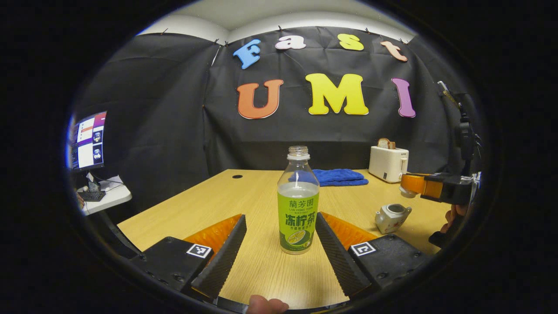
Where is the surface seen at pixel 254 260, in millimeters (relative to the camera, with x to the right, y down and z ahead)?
(-40, 182, 164)

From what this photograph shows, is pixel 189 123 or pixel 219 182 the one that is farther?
pixel 189 123

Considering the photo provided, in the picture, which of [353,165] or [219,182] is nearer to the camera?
[219,182]

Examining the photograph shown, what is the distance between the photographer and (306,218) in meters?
0.158

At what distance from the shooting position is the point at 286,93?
70.1cm

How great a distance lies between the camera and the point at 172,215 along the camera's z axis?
0.866ft

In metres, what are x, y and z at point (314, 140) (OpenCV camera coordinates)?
(0.174, -0.112, 0.672)

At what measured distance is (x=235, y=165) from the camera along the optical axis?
0.832m

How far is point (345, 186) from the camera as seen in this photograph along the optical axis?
476 mm

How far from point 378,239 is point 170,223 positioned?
1.287 ft

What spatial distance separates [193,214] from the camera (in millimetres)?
289

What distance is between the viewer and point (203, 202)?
0.364m

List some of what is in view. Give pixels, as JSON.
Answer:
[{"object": "water bottle", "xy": [298, 204]}]

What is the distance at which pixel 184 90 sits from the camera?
663 millimetres

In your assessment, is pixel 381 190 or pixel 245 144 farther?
pixel 245 144

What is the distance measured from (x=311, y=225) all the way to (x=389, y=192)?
0.387 metres

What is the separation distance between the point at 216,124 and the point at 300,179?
2.713 ft

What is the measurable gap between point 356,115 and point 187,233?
84.4cm
